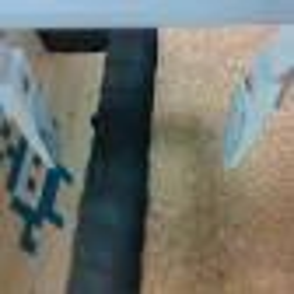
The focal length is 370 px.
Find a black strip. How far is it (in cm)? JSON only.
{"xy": [113, 176], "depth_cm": 16.3}
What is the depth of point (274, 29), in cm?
37.9
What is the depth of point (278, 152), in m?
0.31
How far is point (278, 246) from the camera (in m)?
0.27
